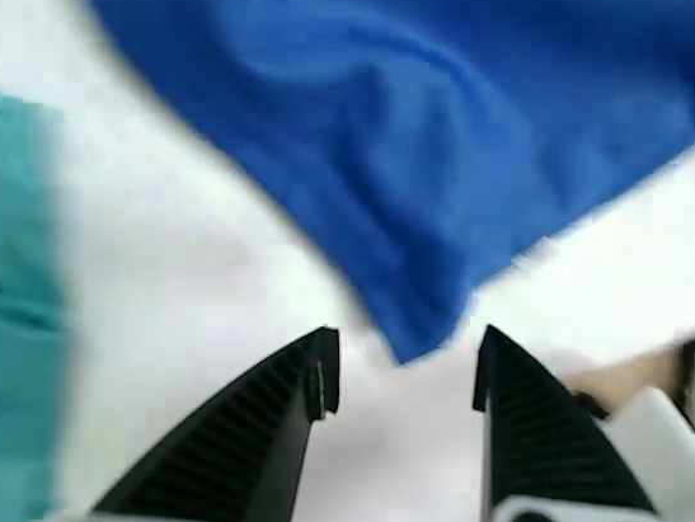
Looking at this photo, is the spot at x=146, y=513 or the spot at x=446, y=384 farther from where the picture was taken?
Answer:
The spot at x=446, y=384
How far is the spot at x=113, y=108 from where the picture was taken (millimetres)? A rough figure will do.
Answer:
175 mm
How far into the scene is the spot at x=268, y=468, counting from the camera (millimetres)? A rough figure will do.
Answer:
90 mm
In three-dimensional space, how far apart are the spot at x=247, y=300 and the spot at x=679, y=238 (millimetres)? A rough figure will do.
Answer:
150 mm
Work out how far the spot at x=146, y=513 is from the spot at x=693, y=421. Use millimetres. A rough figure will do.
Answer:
213 mm
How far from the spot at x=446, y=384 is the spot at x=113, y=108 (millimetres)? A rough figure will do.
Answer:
151 mm
